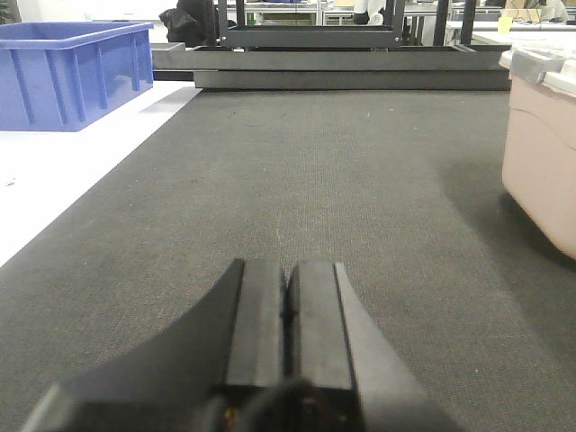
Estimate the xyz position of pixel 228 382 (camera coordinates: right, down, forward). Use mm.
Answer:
(-7, 28, 67)

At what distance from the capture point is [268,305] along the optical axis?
0.296 ft

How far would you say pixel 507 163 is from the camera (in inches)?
18.27

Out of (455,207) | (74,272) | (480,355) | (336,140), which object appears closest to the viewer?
(480,355)

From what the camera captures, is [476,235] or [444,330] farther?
[476,235]

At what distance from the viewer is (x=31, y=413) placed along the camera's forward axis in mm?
240

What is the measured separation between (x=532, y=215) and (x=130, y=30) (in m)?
0.843

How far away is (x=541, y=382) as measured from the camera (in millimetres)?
262

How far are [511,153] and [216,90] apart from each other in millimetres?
802

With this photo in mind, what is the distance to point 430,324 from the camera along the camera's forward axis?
0.309 metres

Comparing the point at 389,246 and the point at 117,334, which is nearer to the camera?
the point at 117,334

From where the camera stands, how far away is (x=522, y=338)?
29.3cm

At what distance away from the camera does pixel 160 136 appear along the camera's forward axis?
0.762 m

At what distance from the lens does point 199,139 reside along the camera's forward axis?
2.392 feet

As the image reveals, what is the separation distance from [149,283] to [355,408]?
0.316m

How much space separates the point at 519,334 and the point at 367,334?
0.869 feet

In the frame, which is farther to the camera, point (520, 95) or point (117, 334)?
point (520, 95)

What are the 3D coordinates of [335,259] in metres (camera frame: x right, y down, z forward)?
(0.050, 0.054, 0.383)

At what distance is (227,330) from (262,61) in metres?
0.999

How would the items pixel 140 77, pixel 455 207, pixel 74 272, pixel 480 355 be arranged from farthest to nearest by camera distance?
pixel 140 77
pixel 455 207
pixel 74 272
pixel 480 355

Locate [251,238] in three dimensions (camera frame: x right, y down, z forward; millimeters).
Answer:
(-24, 40, 418)

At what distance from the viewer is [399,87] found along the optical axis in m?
1.027

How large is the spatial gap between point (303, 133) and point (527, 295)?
464 millimetres
